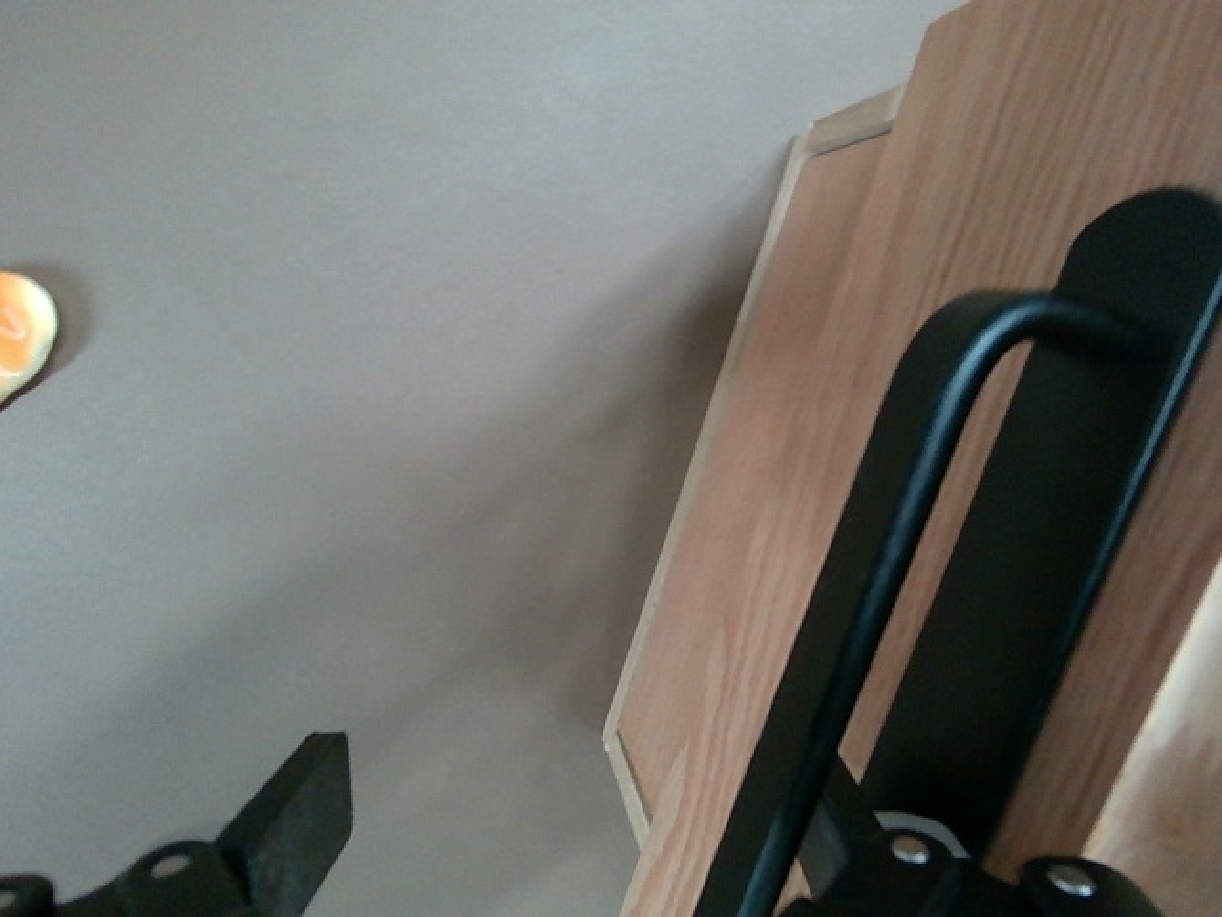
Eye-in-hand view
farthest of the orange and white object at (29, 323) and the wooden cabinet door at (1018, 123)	The orange and white object.
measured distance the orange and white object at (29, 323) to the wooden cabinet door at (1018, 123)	34.0 centimetres.
